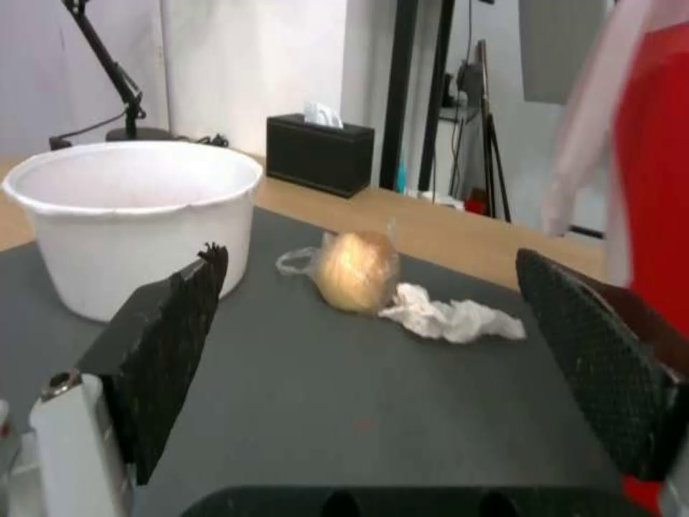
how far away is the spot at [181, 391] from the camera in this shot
0.092 m
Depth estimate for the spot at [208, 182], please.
0.465 m
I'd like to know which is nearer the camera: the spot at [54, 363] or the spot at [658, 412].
The spot at [658, 412]
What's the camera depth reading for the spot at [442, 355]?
0.336 m
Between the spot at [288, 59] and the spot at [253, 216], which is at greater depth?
The spot at [288, 59]
